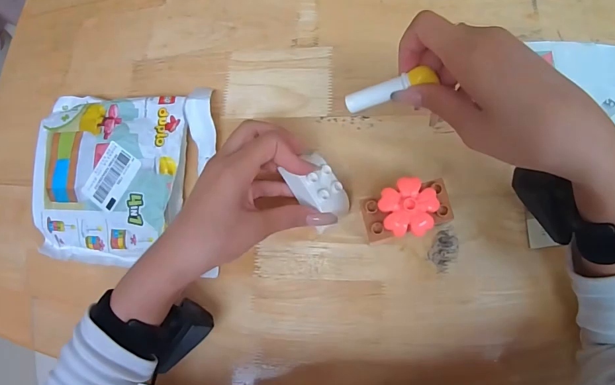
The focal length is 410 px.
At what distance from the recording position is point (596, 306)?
21.7cm

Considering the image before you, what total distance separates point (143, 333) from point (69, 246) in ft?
0.516

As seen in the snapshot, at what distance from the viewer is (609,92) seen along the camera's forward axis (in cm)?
32.4

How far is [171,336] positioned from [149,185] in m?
0.141

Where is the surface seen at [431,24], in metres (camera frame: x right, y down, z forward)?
(0.070, -0.094, 0.208)

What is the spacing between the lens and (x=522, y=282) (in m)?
0.314

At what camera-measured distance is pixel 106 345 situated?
0.820 ft

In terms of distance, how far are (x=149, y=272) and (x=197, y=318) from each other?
7.2 cm

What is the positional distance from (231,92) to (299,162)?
0.412 ft

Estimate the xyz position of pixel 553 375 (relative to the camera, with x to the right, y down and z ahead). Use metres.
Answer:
(0.218, 0.172, 0.292)

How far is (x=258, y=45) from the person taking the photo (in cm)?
39.4

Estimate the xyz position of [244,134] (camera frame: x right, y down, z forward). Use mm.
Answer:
(-48, -44, 310)

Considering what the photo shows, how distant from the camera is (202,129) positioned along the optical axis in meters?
0.370

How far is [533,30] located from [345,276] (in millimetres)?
311

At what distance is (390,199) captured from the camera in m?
0.270

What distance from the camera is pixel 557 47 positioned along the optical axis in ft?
1.103

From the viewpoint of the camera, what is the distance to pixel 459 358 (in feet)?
1.014
